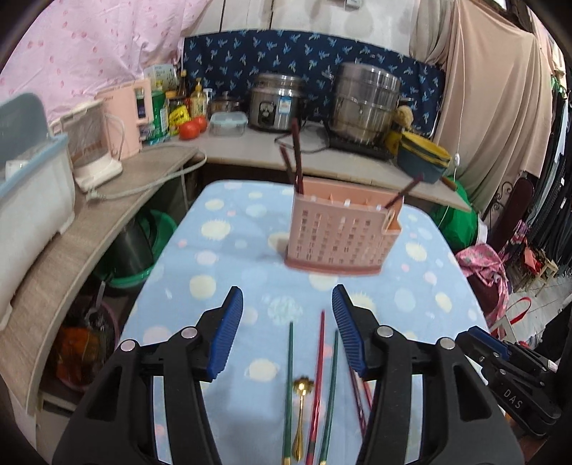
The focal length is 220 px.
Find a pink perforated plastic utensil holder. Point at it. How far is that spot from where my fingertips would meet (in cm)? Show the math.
Where the fingertips would meet: pixel (286, 289), depth ≈ 13.1 cm
Pink perforated plastic utensil holder: pixel (340, 234), depth ≈ 33.2 cm
Forward = object depth - fingertip depth = 33.2 - 13.1 = 20.1 cm
Right of the fingertips ≈ 8.3 cm
Down from the fingertips ≈ -3.0 cm
Total distance = √(forward² + right² + down²) = √(20.1² + 8.3² + (-3.0)²) = 22.0 cm
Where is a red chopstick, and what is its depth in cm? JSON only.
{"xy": [319, 365], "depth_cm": 25.6}
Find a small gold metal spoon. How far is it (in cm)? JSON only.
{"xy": [301, 411], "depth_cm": 20.5}
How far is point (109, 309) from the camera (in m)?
0.415
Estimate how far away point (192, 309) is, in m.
0.300
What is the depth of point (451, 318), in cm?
31.4
